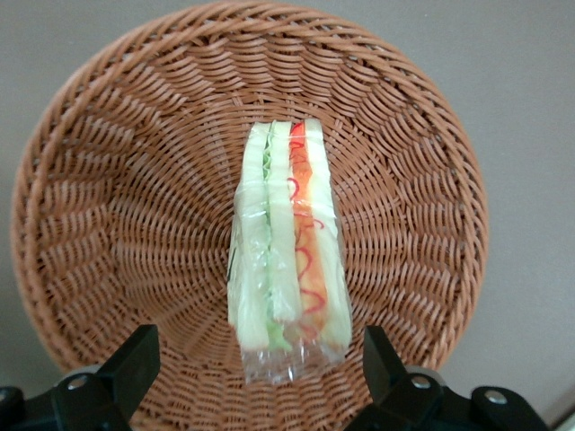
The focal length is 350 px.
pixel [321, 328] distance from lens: 15.0 cm
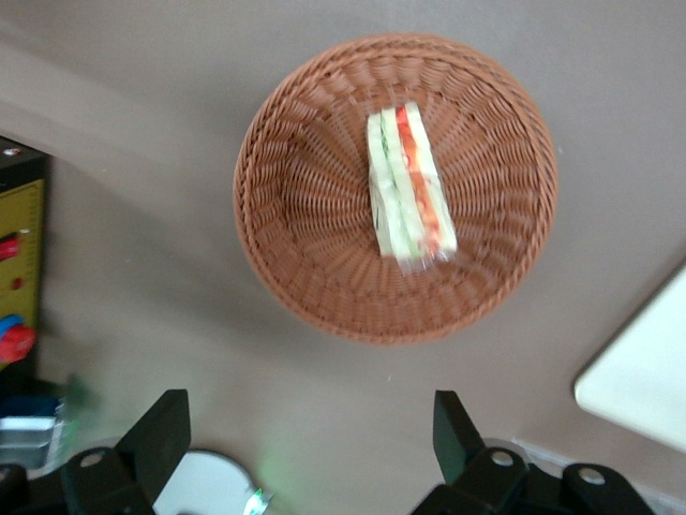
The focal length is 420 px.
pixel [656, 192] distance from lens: 41.5 cm
